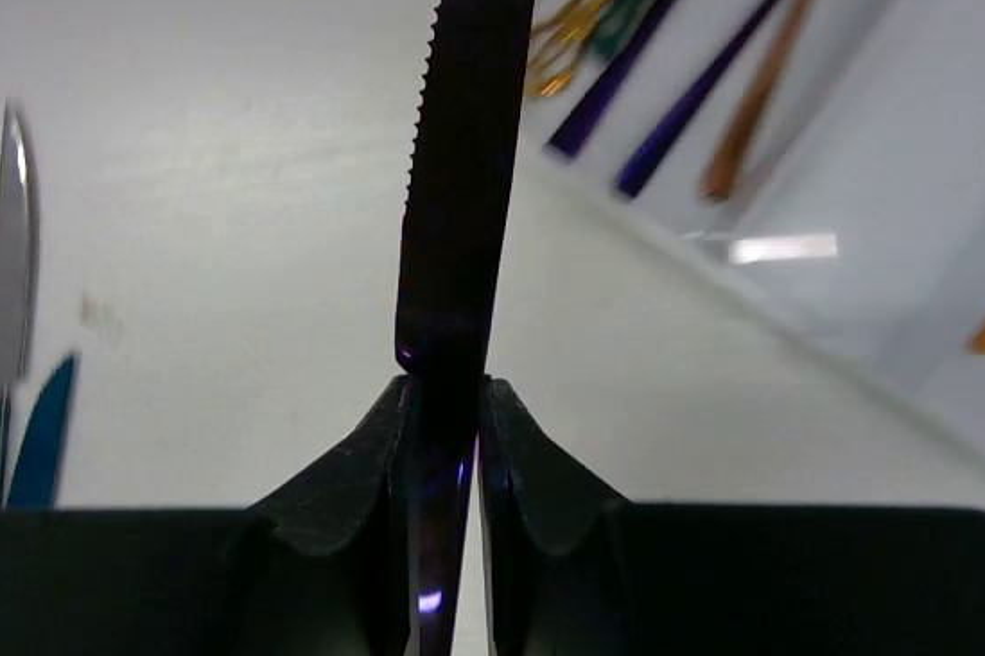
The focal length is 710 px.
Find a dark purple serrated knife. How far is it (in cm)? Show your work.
Location: (474, 81)
Opposite edges: (398, 286), (494, 299)
Span in pixels = sqrt((494 - 398)^2 + (299 - 286)^2) = 97 px
Physical span: about 1.9 cm
Depth = focal length * physical span / span in pixels = 710 * 1.9 / 97 = 13.9 cm
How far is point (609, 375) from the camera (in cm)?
26.5
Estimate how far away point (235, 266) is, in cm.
27.5
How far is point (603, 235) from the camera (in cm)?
26.1
